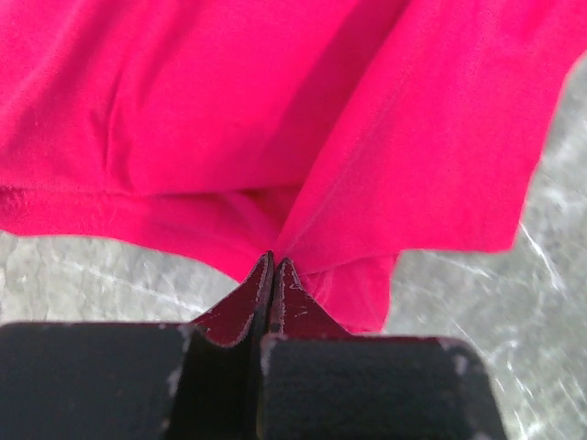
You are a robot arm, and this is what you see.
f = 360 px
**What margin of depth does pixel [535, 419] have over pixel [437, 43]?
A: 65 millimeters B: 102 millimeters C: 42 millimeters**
B

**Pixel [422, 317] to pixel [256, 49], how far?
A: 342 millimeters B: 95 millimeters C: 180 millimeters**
C

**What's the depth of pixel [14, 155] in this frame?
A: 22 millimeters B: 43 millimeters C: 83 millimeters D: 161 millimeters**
D

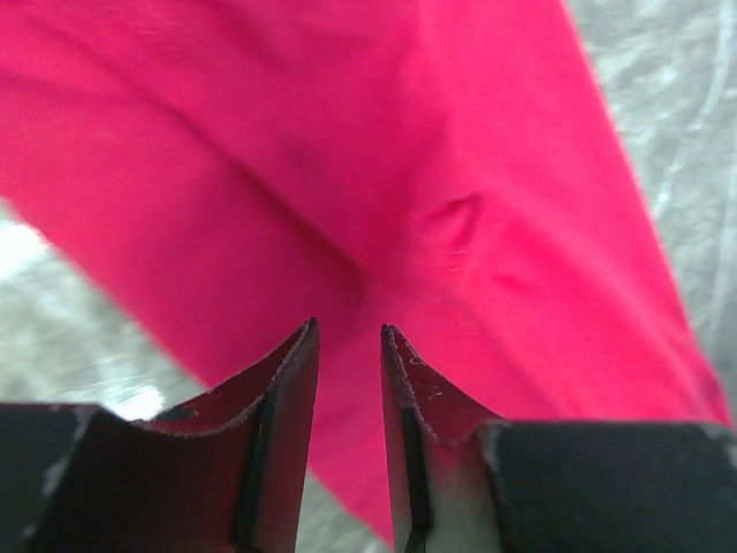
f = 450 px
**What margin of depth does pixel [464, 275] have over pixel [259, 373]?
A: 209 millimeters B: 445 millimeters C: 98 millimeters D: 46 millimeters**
C

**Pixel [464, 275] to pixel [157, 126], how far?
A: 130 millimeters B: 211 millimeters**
A

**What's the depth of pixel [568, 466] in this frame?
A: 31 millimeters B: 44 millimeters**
A

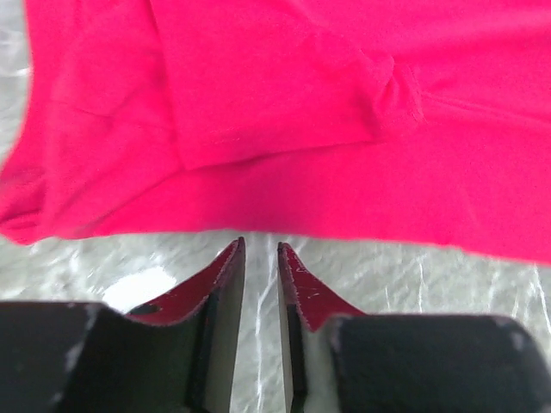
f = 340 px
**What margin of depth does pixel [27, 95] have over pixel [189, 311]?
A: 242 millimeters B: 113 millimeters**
B

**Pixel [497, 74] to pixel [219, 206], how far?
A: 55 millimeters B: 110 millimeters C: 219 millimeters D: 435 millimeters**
C

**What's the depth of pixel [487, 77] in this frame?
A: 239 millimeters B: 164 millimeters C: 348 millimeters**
A

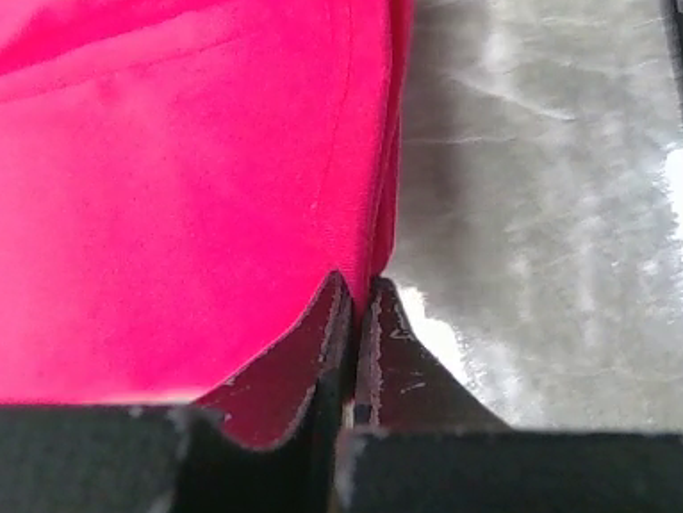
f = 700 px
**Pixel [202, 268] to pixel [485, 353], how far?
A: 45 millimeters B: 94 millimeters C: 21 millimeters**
B

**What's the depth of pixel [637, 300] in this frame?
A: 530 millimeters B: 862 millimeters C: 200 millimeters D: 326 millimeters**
C

